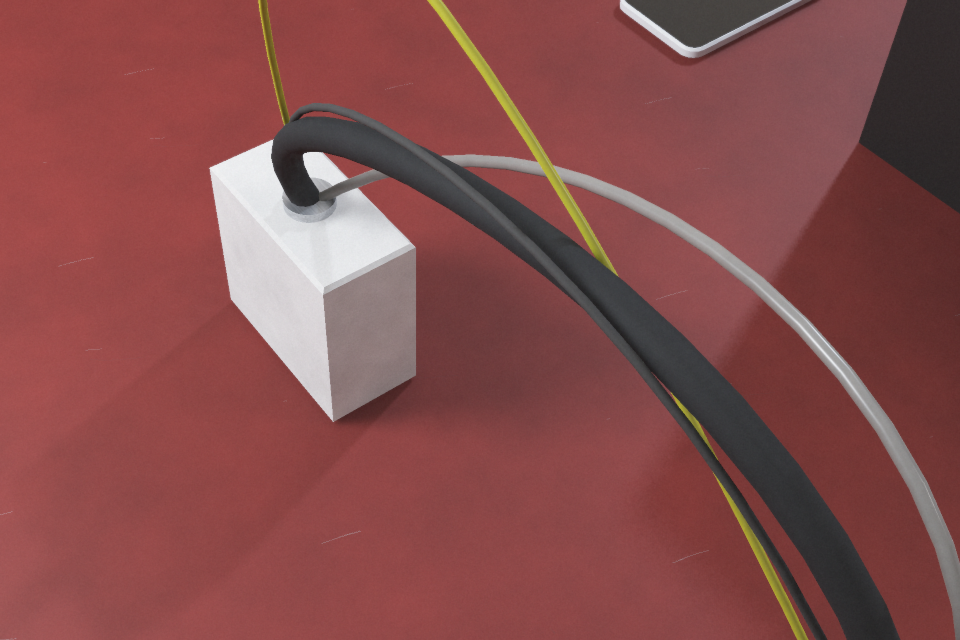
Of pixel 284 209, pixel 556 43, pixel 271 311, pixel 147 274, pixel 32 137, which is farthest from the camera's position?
pixel 556 43

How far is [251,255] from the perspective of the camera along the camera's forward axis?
63.7 cm

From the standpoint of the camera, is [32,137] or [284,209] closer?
[284,209]

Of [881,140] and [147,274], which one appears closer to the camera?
[147,274]

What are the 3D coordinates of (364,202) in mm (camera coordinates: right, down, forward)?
(-54, -55, 614)

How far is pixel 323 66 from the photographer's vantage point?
83.3cm

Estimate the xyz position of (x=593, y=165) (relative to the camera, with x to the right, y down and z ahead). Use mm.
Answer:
(68, -93, 782)

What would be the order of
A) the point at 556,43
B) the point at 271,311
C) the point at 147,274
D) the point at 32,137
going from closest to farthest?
the point at 271,311
the point at 147,274
the point at 32,137
the point at 556,43

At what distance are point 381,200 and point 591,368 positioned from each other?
0.167 metres

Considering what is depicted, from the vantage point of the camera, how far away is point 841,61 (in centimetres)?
85.6

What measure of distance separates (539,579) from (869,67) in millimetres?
443

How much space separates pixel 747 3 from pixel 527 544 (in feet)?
1.460

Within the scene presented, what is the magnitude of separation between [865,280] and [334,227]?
0.310 meters

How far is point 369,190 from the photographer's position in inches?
29.97

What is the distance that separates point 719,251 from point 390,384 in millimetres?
275

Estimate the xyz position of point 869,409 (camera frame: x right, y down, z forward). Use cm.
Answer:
(11.1, 2.6, 37.3)

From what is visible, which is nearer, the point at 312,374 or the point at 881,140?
the point at 312,374

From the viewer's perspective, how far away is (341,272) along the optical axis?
1.918 feet

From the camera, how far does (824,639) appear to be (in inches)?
14.73

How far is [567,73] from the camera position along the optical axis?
0.837 metres

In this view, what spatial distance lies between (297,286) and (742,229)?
11.09 inches

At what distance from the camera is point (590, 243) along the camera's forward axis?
0.382 meters

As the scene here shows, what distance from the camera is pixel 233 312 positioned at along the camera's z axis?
697 mm
